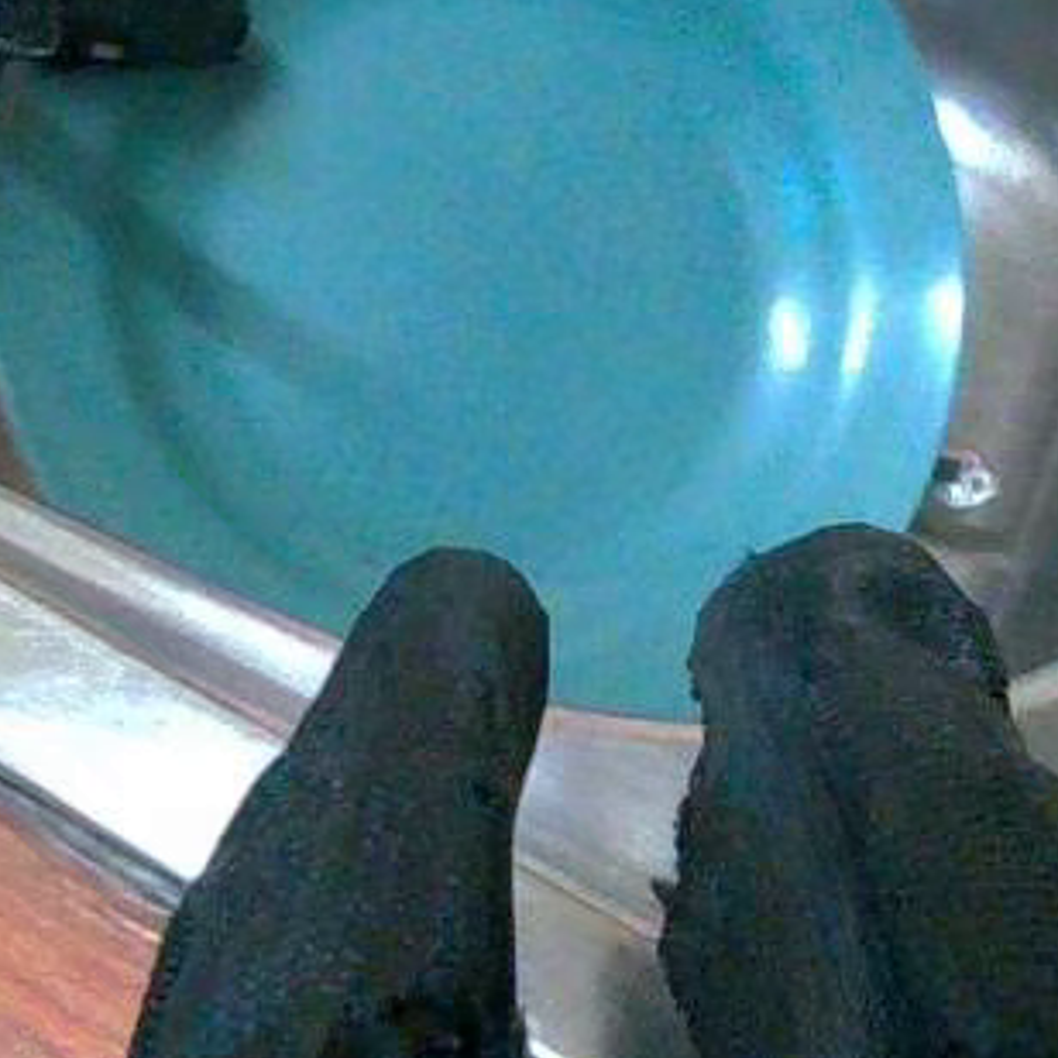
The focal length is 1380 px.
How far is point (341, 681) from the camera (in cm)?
8.4
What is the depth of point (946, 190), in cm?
31.7
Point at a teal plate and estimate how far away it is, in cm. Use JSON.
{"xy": [544, 255], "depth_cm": 31.2}
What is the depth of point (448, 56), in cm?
30.9
